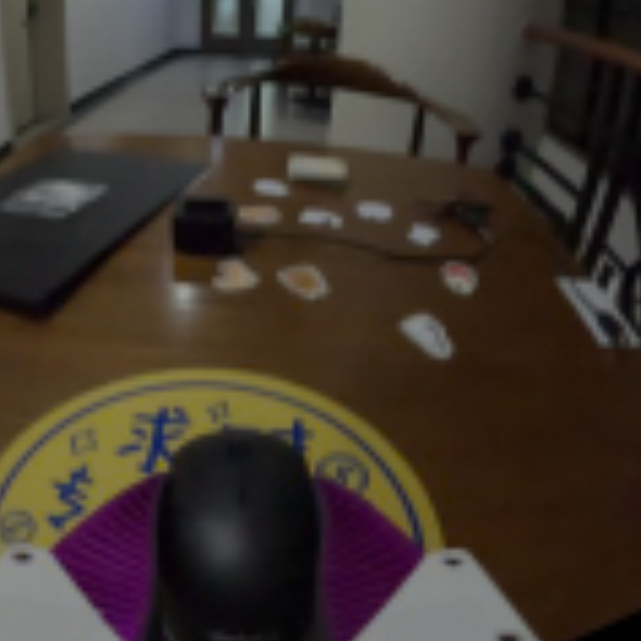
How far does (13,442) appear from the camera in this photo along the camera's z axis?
0.203 m

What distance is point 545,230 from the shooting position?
53.3 cm

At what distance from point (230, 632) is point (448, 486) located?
0.158 meters

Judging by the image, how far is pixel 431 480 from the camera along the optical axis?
0.769ft

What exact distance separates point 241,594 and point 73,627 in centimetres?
4.9

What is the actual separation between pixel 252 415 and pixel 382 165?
0.463 m

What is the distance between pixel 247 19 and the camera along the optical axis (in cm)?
548.9

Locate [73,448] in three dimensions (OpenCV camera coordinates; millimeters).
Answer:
(-121, 66, 209)

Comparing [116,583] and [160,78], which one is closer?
[116,583]

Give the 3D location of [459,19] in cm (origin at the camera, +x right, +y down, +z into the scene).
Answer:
(47.2, -91.5, 121.1)

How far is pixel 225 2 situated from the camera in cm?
531.0

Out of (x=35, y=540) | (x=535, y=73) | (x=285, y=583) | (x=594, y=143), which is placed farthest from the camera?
(x=535, y=73)

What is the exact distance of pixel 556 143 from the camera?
445.8 centimetres

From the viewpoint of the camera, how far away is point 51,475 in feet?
0.636

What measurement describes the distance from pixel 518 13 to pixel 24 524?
1642mm

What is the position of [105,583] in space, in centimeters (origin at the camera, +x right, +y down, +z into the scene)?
(-4.4, 5.8, 8.3)

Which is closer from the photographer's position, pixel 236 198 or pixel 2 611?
pixel 2 611

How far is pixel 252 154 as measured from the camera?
1.922 feet

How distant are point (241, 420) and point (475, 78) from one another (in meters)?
1.445

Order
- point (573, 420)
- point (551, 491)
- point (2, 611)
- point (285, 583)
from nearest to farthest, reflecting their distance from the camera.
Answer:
point (2, 611) → point (285, 583) → point (551, 491) → point (573, 420)

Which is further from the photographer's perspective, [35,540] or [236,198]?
[236,198]

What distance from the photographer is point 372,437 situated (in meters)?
0.250

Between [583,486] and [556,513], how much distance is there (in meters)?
0.032
